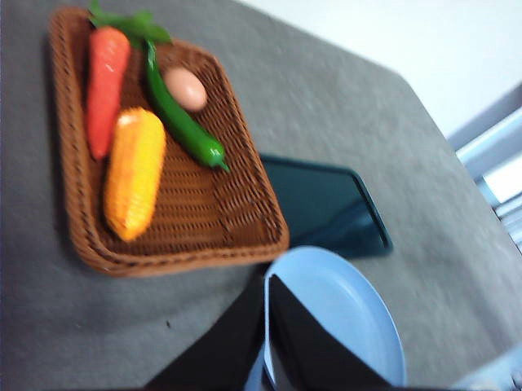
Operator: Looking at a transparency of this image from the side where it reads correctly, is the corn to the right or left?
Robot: Left.
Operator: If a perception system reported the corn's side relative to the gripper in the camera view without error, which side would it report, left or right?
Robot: Left.
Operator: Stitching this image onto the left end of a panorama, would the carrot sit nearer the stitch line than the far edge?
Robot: No.
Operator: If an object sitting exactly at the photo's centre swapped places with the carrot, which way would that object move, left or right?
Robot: Left.
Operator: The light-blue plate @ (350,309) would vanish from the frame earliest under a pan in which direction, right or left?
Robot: Left.
